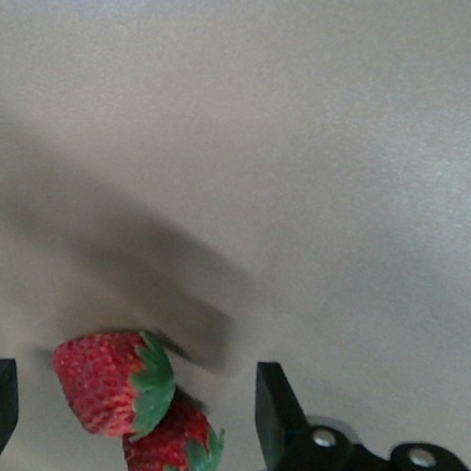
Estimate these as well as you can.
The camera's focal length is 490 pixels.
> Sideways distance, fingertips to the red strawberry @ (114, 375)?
6mm left
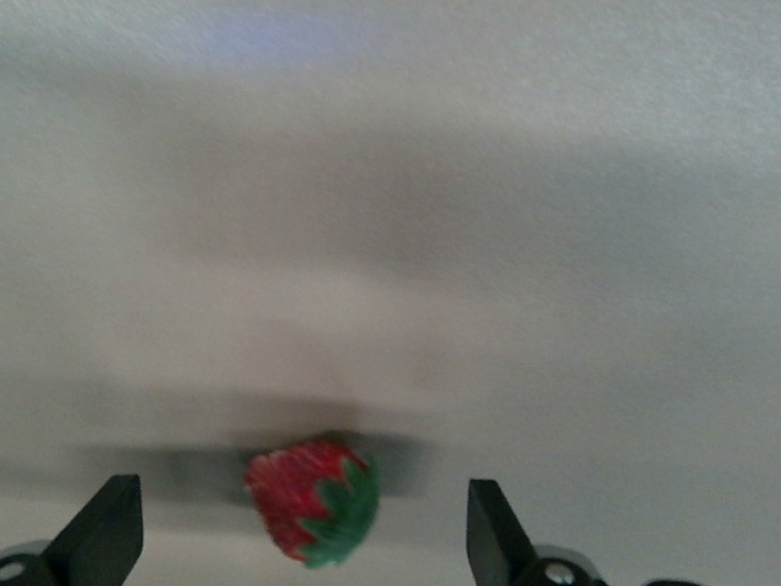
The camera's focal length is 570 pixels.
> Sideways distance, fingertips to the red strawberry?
3mm right
